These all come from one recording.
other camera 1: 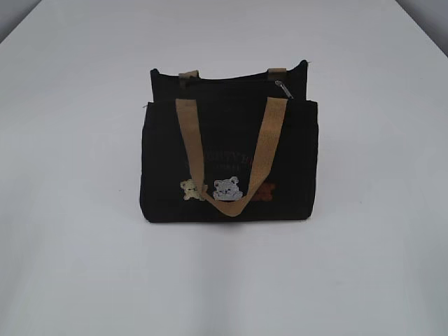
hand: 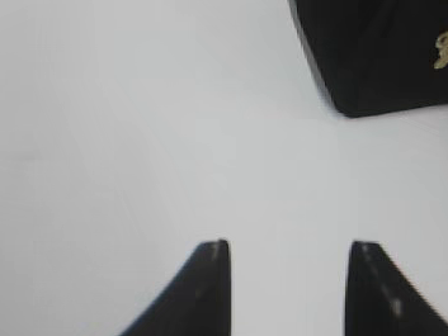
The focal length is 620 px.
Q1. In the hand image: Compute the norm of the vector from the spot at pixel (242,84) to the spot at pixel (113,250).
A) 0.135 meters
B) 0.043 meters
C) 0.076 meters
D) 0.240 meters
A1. A

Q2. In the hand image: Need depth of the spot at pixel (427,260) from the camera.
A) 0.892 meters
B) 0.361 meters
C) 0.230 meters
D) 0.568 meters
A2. B

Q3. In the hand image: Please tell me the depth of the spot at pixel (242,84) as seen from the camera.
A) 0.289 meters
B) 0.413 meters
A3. B

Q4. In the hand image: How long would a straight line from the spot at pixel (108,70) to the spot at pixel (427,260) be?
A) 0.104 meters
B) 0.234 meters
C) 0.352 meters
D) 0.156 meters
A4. B

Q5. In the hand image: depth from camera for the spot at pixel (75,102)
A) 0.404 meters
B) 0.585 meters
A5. A

